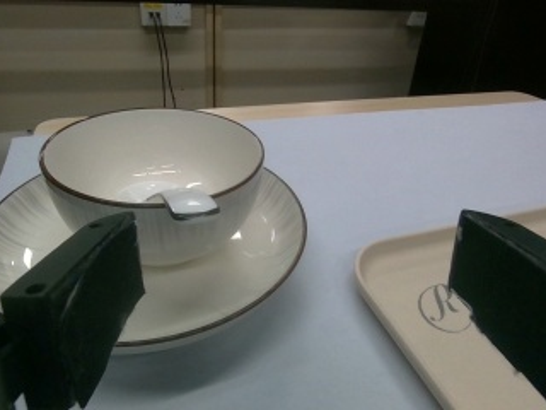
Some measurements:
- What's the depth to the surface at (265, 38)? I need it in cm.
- It's about 142.2 centimetres away.
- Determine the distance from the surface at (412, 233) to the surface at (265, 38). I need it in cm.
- About 134.7 centimetres, straight-line.
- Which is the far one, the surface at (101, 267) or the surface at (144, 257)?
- I'd go with the surface at (144, 257).
